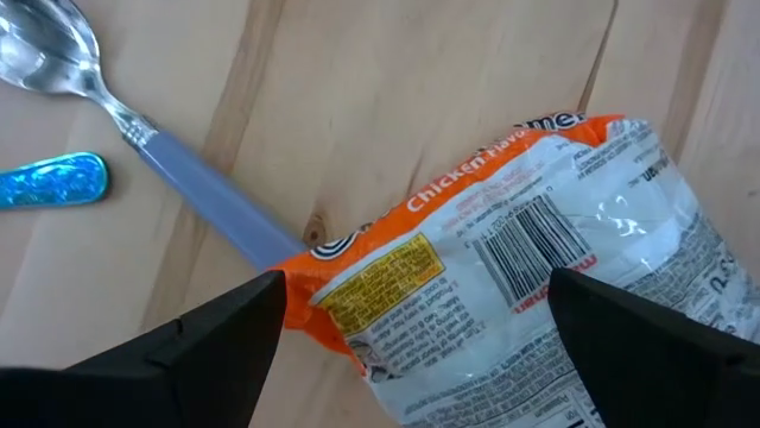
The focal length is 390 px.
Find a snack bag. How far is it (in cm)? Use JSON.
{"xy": [418, 295], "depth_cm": 10.1}
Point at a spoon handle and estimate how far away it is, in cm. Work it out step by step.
Location: (64, 180)
Endpoints: (50, 159), (55, 205)
Size in the image = √((55 - 50)² + (205 - 159)²) = 46 px
Physical size ≈ 1.6 cm
Distance from the camera = focal length × physical size / size in the image = 390 × 1.6 / 46 = 13.6 cm
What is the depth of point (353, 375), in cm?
14.0
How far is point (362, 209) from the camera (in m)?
0.141
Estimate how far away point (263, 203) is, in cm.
13.8
